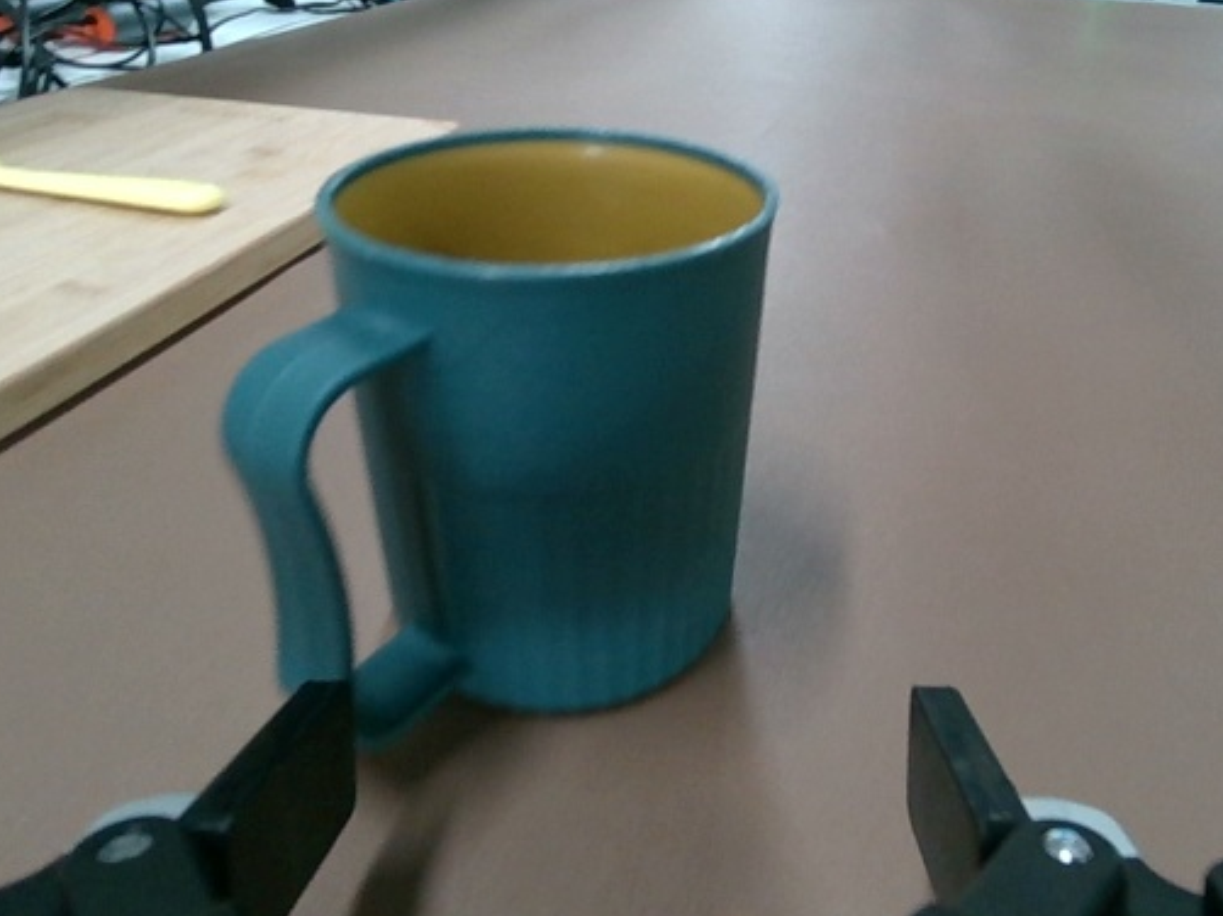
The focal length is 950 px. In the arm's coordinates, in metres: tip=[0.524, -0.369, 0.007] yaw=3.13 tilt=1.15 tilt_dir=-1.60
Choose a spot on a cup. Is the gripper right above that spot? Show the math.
Cup: at (537, 334)
Going straight down, the gripper lands at: (635, 767)
Offset right in the picture ≈ -0.016 m
Offset up in the picture ≈ 0.014 m
Picture right, in the arm's axes = (cos(yaw), sin(yaw)) = (cos(3.13), sin(3.13)) = (-1.000, 0.012)
Picture up, in the arm's axes = (-sin(yaw), cos(yaw)) = (-0.012, -1.000)
Move = offset right × picture right + offset up × picture up = -0.016 × (-1.000, 0.012) + 0.014 × (-0.012, -1.000) = (0.016, -0.014) m
Goal = tip + move = (0.524, -0.369) + (0.016, -0.014) = (0.540, -0.383) m
Length of the move = √(0.016² + (-0.014)²) = 0.021 m
Lined up (within 0.02 m)? 0.021 ≥ 0.02, so no
